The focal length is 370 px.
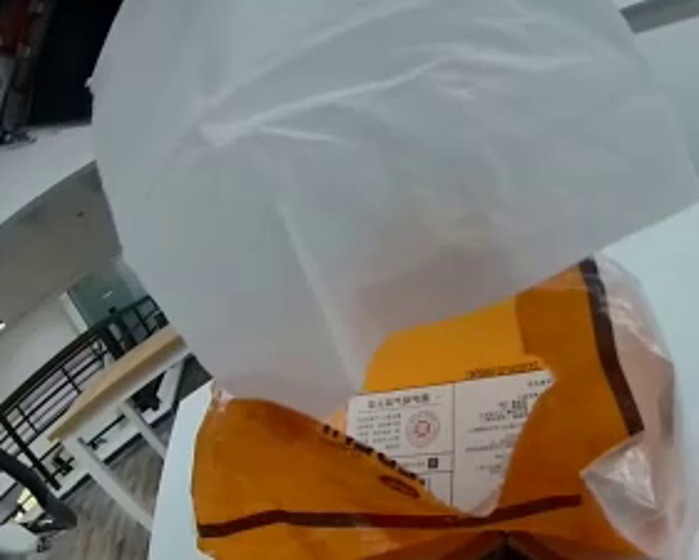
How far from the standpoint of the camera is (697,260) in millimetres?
188

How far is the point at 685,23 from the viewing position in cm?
123.9

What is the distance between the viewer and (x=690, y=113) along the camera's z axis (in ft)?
4.589

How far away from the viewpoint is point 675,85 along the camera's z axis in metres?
1.423

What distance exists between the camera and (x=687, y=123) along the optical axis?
143.3cm
